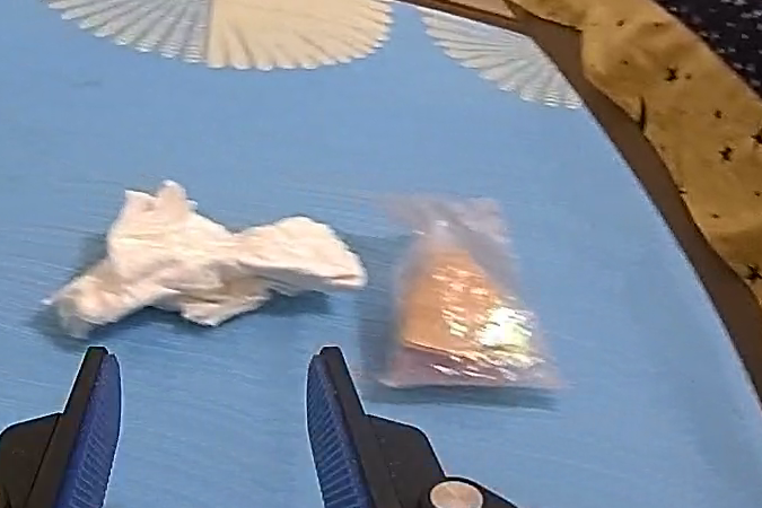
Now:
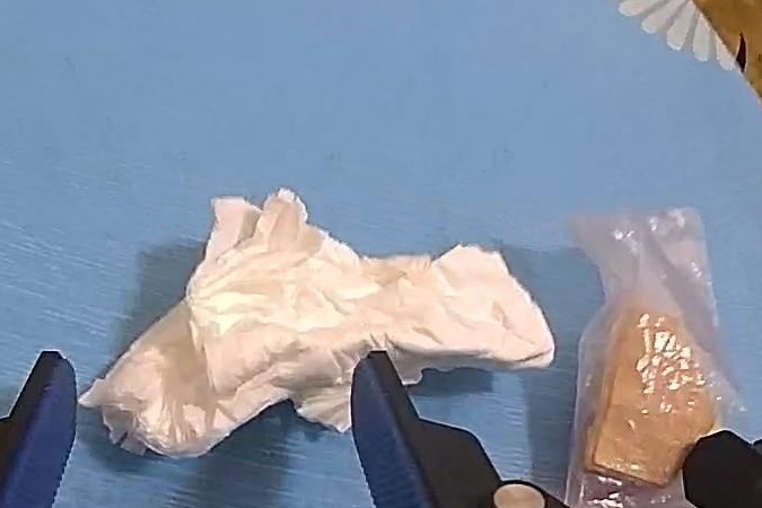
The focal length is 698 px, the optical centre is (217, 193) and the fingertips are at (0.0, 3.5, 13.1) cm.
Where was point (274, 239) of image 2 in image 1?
[163, 208]
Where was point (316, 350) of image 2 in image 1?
[188, 263]
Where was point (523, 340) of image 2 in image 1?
[336, 265]
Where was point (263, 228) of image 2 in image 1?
[156, 204]
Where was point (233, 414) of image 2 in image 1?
[135, 296]
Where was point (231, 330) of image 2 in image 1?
[133, 249]
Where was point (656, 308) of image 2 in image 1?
[455, 253]
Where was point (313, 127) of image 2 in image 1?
[210, 170]
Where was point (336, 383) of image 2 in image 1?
[204, 288]
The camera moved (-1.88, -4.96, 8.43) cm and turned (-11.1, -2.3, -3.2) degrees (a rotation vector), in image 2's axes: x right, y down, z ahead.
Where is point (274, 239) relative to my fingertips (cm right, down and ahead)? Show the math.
In image 1: (163, 208)
Lens distortion: small
Without the rotation = (163, 208) rotated by (11.1, 2.3, 3.2) degrees = (194, 69)
Parallax in y = 69 − 239 = -170 px
Pixels from centre = 69 − 193 = -124 px
Depth = (focal length × move down − pixels from centre × move ahead) ÷ parallax = (698 × (-4.96) − (-124) × 8.43) ÷ (-170) = (-3462.08 − (-1045.32)) ÷ (-170) = -2416.76 ÷ (-170) = 14.2 cm
Right of the camera = (x − centre x) × depth ÷ focal length = (274 − 217) × 14.2 ÷ 698 = 1.2 cm
Down from the camera = (y − centre y) × depth ÷ focal length = (239 − 193) × 14.2 ÷ 698 = 0.9 cm
Offset = (right, down, depth) − fingertips = (1.2, 0.9, 14.2) − (0.0, 3.5, 13.1) = (1.2, -2.6, 1.1) cm
Is that point where the fingertips would close? no
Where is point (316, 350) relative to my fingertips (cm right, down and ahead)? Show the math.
In image 1: (188, 263)
Lens distortion: small
Without the rotation = (188, 263) rotated by (11.1, 2.3, 3.2) degrees = (216, 126)
Parallax in y = 126 − 350 = -224 px
Pixels from centre = 126 − 193 = -67 px
Depth = (focal length × move down − pixels from centre × move ahead) ÷ parallax = (698 × (-4.96) − (-67) × 8.43) ÷ (-224) = (-3462.08 − (-564.81)) ÷ (-224) = -2897.27 ÷ (-224) = 12.9 cm
Right of the camera = (x − centre x) × depth ÷ focal length = (316 − 217) × 12.9 ÷ 698 = 1.8 cm
Down from the camera = (y − centre y) × depth ÷ focal length = (350 − 193) × 12.9 ÷ 698 = 2.9 cm
Offset = (right, down, depth) − fingertips = (1.8, 2.9, 12.9) − (0.0, 3.5, 13.1) = (1.8, -0.6, -0.2) cm
Is that point where the fingertips would close? yes
